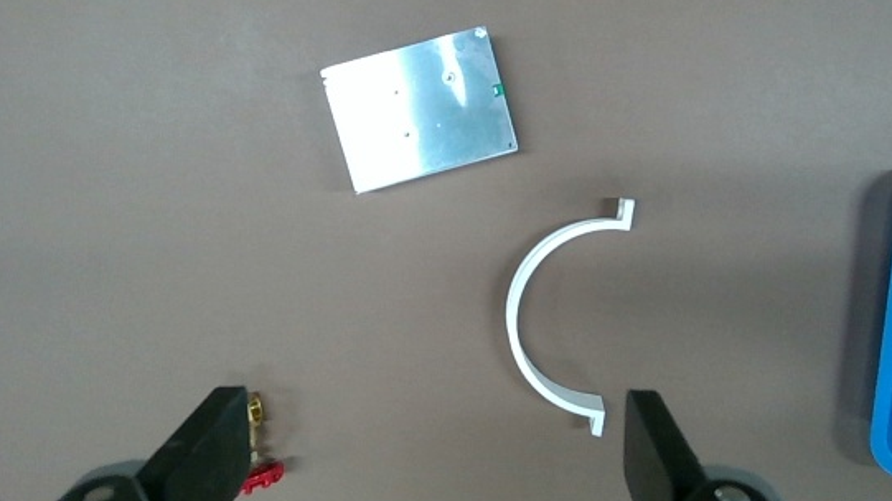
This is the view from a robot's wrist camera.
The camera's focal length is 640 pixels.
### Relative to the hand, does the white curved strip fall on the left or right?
For the white curved strip, it's right.

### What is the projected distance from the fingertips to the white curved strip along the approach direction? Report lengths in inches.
14.1 inches in the pointing direction.

